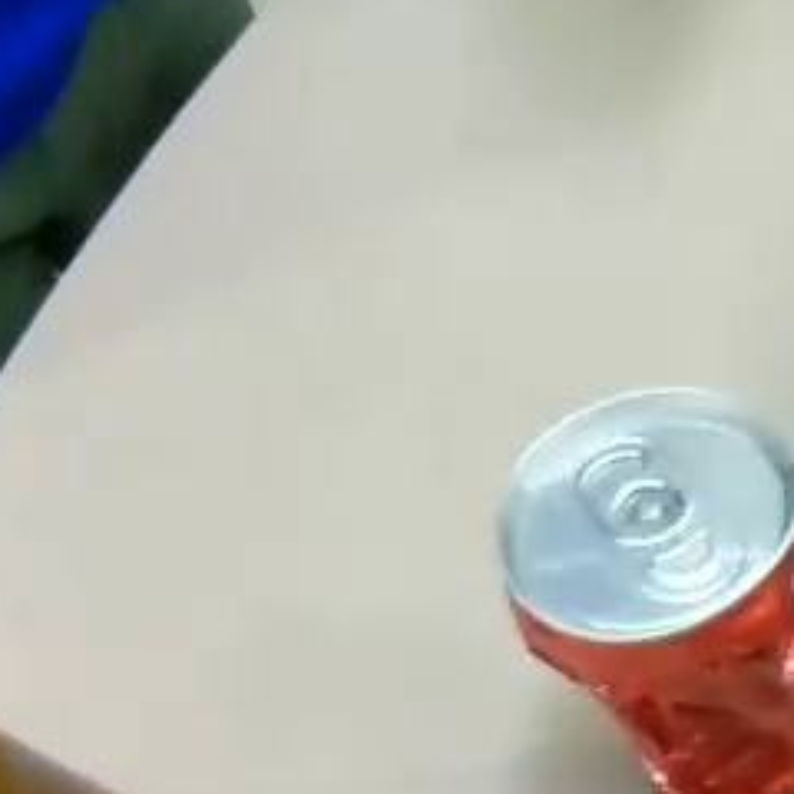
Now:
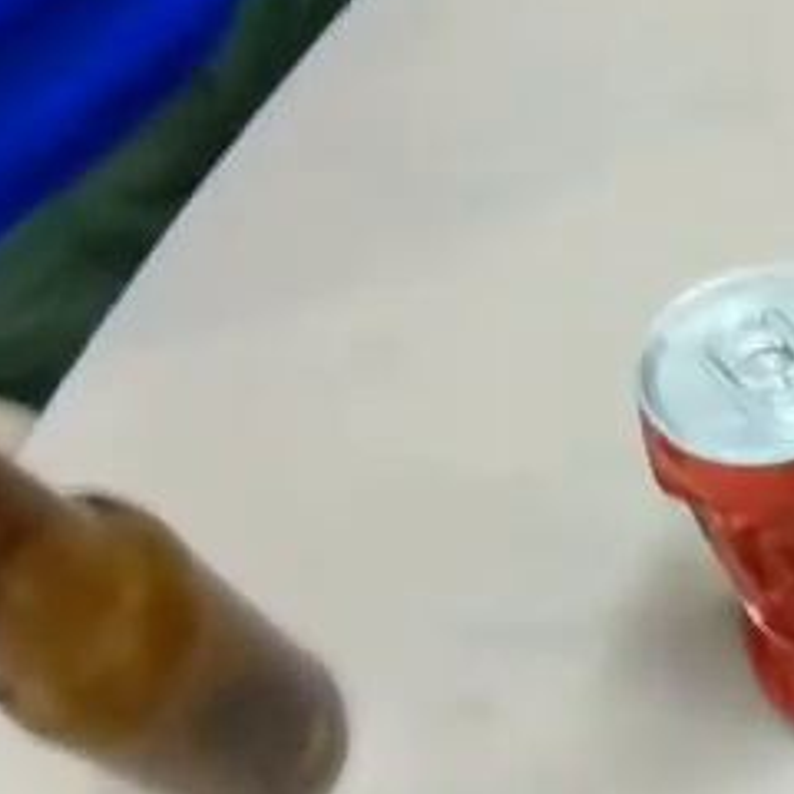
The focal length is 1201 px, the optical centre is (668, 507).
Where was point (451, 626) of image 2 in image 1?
[335, 782]
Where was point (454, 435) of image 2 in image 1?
[326, 566]
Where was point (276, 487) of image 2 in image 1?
[139, 634]
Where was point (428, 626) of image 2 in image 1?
[310, 784]
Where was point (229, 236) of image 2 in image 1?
[80, 352]
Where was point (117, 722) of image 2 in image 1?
out of view
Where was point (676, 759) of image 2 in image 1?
out of view
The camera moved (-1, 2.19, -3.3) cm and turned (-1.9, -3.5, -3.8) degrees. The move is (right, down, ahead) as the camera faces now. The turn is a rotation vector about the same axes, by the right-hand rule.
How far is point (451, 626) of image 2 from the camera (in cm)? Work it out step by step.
Same point in image 1: (335, 782)
Lens distortion: too large to triangulate
Depth by eye: about 33.6 cm
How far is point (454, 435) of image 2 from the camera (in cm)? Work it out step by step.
Same point in image 1: (326, 566)
Lens distortion: too large to triangulate
Depth by eye: about 36.2 cm
